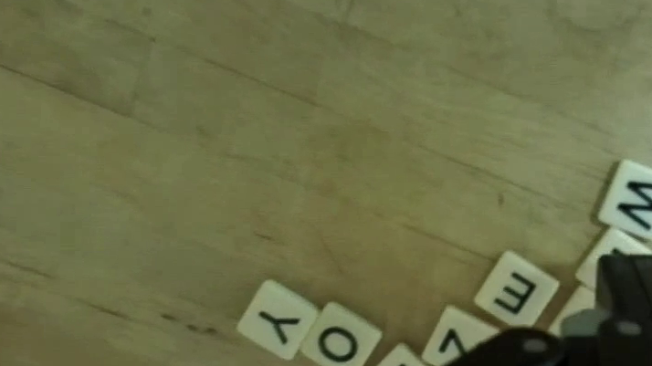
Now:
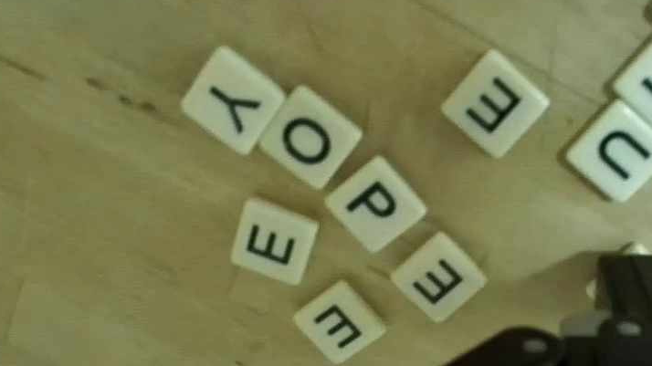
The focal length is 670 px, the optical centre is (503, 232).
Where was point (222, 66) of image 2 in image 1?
[267, 294]
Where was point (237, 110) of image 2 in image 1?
[281, 327]
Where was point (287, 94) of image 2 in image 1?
[320, 310]
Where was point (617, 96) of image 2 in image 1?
[580, 282]
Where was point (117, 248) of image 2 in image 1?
out of view
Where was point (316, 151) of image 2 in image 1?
[346, 351]
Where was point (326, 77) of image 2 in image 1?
[349, 293]
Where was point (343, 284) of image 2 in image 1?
out of view
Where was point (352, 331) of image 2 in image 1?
out of view
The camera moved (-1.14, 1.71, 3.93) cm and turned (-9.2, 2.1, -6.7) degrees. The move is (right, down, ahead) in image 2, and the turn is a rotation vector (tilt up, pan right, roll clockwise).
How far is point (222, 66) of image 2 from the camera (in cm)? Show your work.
Match in image 1: (267, 294)
Lens distortion: small
With the camera's turn undone = (267, 294) rotated by (9.2, -2.1, 6.7) degrees = (239, 157)
Parallax in y = 157 - 66 = 91 px
Pixels from centre = 157 - 232 = -75 px
Depth = (focal length * move down - pixels from centre * move ahead) / parallax = (670 * 1.71 - (-75) * 3.93) / 91 = (1145.7 - (-294.75)) / 91 = 1440.45 / 91 = 15.8 cm
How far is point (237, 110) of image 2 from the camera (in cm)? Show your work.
Match in image 1: (281, 327)
Lens distortion: small
With the camera's turn undone = (281, 327) rotated by (9.2, -2.1, 6.7) degrees = (252, 191)
Parallax in y = 191 - 110 = 81 px
Pixels from centre = 191 - 232 = -41 px
Depth = (focal length * move down - pixels from centre * move ahead) / parallax = (670 * 1.71 - (-41) * 3.93) / 81 = (1145.7 - (-161.13)) / 81 = 1306.83 / 81 = 16.1 cm
